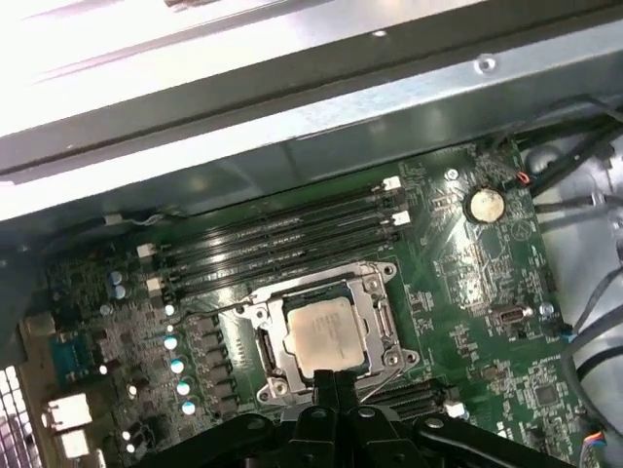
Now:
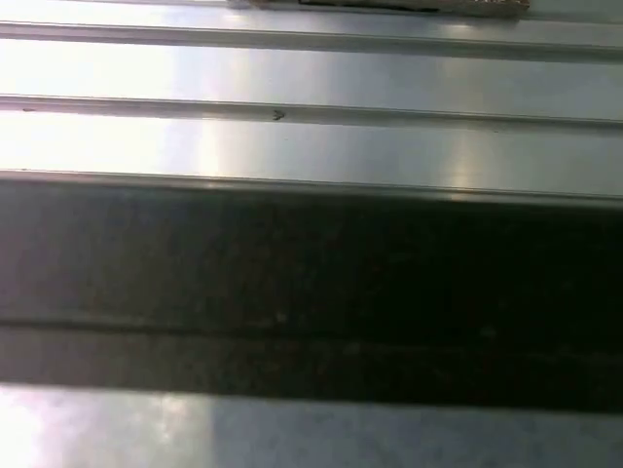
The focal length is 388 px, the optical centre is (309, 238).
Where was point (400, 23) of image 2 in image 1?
out of view
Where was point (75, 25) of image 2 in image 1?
[62, 65]
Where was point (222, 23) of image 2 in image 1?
[170, 27]
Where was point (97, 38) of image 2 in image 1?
[82, 69]
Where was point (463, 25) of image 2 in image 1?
out of view
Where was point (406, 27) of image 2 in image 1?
out of view
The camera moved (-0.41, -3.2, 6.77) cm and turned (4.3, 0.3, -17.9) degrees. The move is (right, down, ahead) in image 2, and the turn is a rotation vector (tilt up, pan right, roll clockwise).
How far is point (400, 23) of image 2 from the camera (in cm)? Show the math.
Same point in image 1: out of view, so can't triangulate
Estimated depth: about 20.3 cm
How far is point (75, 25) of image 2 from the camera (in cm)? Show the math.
Same point in image 1: (62, 65)
Lens distortion: small
With the camera's turn undone = (62, 65) rotated by (-4.3, -0.3, 17.9) degrees = (127, 33)
Shift in x = 127 - 75 = 52 px
Pixels from centre = 127 - 309 = -182 px
Depth = (focal length * move right - pixels from centre * move ahead) / shift = (388 * (-0.41) - (-182) * 6.77) / 52 = (-159.08 - (-1232.14)) / 52 = 1073.06 / 52 = 20.6 cm
